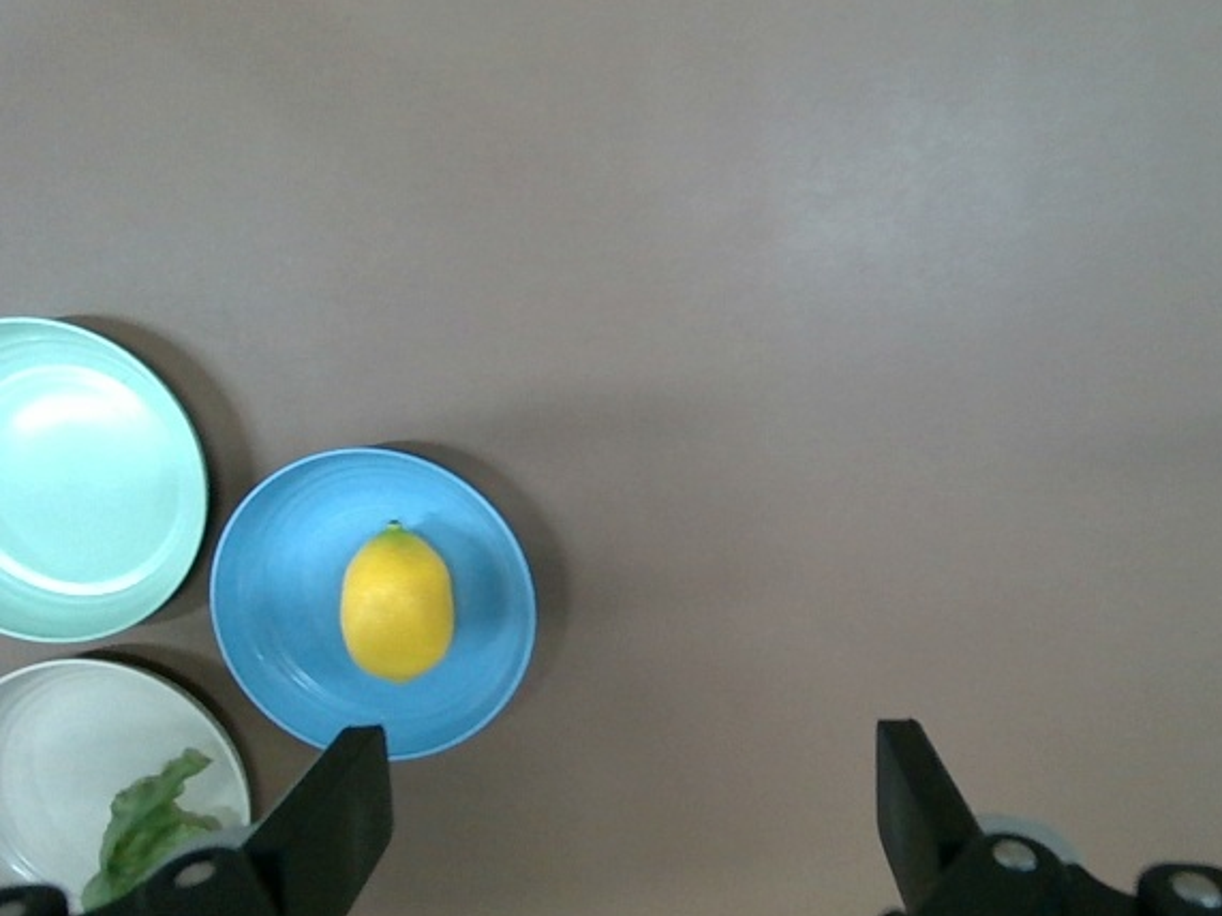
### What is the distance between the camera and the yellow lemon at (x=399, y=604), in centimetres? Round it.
Around 45 centimetres.

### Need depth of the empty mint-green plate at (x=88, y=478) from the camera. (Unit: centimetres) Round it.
Around 51 centimetres.

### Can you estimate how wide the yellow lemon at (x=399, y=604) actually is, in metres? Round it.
Around 0.07 metres.

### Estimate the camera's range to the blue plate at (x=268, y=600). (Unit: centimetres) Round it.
Around 50 centimetres.

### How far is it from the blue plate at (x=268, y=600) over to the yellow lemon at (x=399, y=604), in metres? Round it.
Around 0.11 metres.

